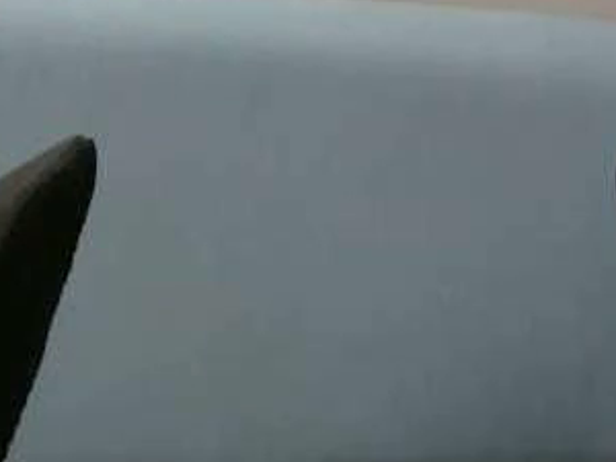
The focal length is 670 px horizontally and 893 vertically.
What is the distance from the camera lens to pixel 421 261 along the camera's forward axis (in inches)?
29.06

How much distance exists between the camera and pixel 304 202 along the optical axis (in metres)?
0.695

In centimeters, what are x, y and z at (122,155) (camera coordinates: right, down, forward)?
(-18.2, -5.6, 65.0)

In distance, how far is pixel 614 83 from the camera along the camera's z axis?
725mm

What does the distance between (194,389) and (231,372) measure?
0.042 meters

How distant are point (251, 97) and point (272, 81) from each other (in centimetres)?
2.4

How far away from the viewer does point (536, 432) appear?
0.828m

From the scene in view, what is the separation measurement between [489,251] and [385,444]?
20.7 centimetres

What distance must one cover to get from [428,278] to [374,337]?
77 millimetres

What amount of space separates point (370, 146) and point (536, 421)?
0.345 m

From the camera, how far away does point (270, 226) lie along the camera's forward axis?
2.281 ft

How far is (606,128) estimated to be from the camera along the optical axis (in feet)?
2.406

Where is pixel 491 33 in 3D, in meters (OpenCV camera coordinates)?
(0.196, -0.158, 0.707)

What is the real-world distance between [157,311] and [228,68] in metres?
0.204

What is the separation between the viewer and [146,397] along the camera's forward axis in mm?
722

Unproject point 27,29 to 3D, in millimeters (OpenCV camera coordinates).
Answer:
(-264, -142, 617)

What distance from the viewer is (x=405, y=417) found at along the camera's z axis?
790mm

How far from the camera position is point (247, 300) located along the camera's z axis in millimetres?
712
